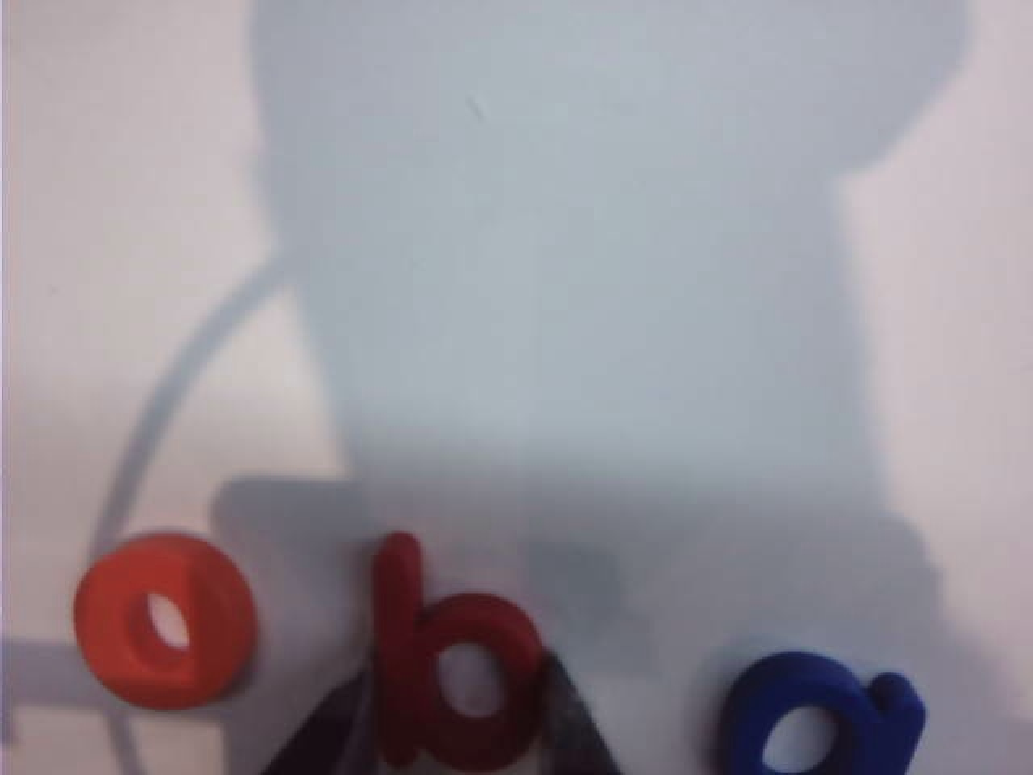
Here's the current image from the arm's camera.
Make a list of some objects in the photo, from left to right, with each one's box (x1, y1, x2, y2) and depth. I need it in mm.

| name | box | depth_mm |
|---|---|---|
| red plastic letter | [74, 534, 257, 709] | 99 |
| red plastic letter | [373, 533, 544, 772] | 93 |
| blue plastic letter | [718, 652, 925, 775] | 92 |

